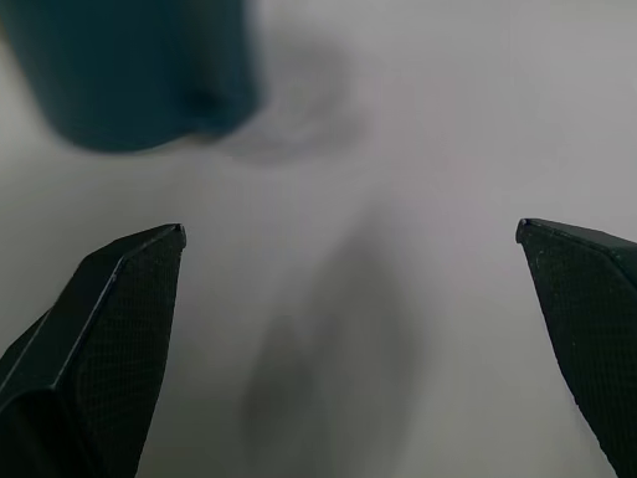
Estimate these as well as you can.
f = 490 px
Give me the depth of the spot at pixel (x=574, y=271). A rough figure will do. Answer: Roughly 8 centimetres.
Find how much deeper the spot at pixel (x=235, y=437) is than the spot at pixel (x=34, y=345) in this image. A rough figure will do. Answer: Roughly 5 centimetres.
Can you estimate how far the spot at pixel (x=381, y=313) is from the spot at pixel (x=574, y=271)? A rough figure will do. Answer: Roughly 6 centimetres.
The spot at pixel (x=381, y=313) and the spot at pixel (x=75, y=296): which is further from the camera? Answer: The spot at pixel (x=381, y=313).
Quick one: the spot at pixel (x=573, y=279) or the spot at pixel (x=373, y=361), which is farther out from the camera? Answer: The spot at pixel (x=373, y=361).
